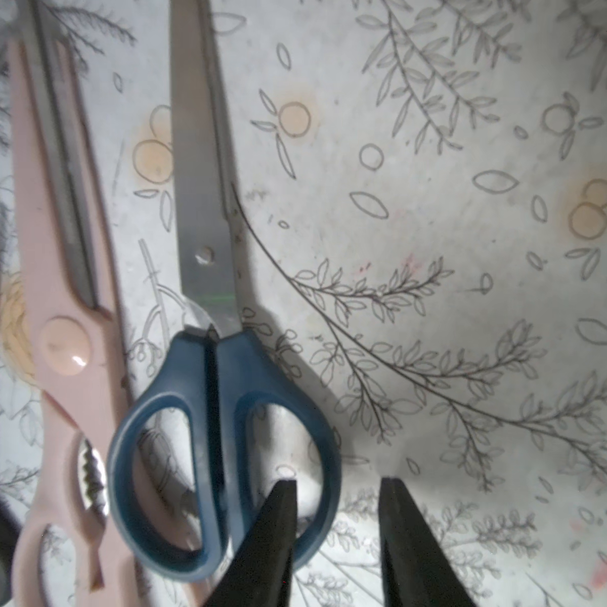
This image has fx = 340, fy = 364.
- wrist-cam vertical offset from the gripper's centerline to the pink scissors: Up 6 centimetres
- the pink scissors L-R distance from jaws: Left 8 centimetres
